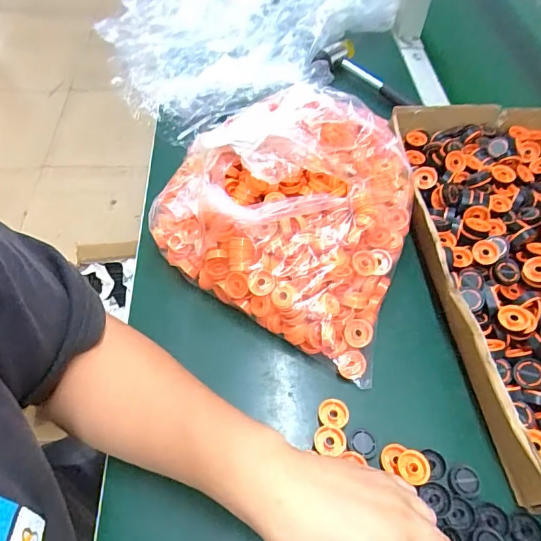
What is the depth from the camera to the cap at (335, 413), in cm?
39.0
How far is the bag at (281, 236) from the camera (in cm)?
44.9
